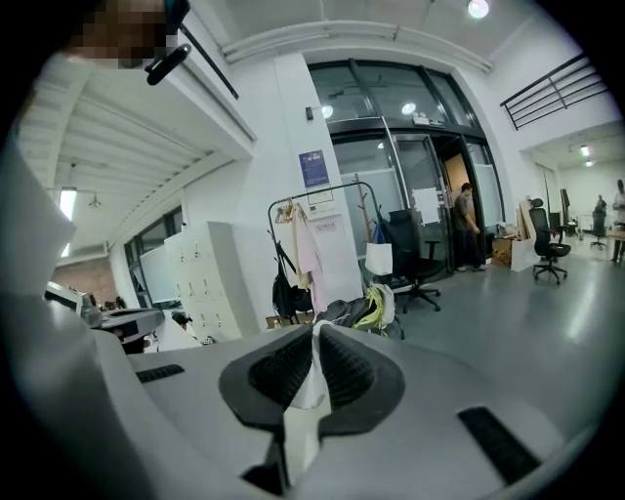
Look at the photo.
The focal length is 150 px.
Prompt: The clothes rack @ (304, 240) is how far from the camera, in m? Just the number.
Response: 1.160

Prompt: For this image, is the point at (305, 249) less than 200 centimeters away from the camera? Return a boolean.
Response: True

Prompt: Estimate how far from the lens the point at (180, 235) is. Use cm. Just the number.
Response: 142.3

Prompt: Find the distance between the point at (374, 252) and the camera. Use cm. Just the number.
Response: 129.5

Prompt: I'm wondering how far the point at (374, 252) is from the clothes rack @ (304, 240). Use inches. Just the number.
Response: 25.4

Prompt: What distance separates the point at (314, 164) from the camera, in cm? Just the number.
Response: 165.0

